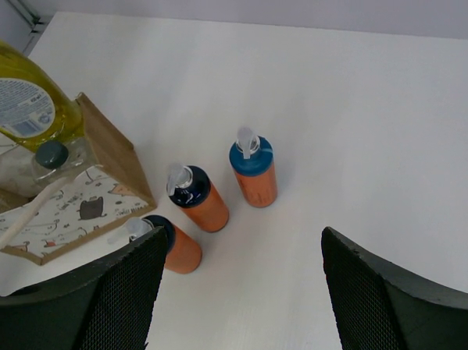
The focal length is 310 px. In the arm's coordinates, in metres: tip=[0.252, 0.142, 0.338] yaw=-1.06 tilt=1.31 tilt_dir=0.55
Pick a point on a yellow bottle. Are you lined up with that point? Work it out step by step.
Yellow bottle: at (37, 113)
Where the gripper would land if it went straight down: (274, 297)
Error right in the image ≈ -0.255 m
Error up in the image ≈ 0.182 m
Image right, in the arm's axes = (cos(yaw), sin(yaw)) = (cos(-1.06), sin(-1.06)) = (0.489, -0.872)
Image up, in the arm's axes = (-sin(yaw), cos(yaw)) = (0.872, 0.489)
Move = error right × image right + error up × image up = -0.255 × (0.489, -0.872) + 0.182 × (0.872, 0.489) = (0.034, 0.311) m
Goal = tip + move = (0.252, 0.142) + (0.034, 0.311) = (0.286, 0.453) m
Length of the move = √(0.034² + 0.311²) = 0.313 m
Lined up (within 0.02 m)? 0.313 ≥ 0.02, so no
